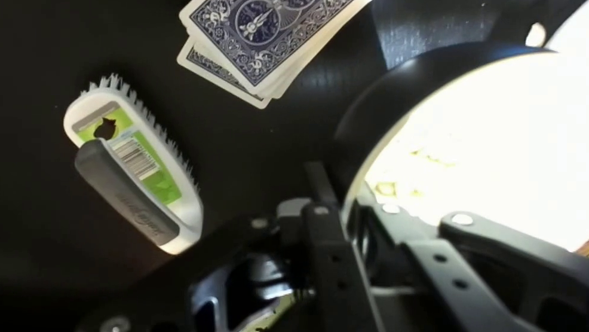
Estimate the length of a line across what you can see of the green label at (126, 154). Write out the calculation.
Real size ≈ 7.1 cm
Edges: (92, 112), (166, 204)
Apparent size = √((166 - 92)² + (204 - 112)²) = 118 px
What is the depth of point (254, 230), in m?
0.116
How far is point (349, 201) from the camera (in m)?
0.140
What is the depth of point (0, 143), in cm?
26.7
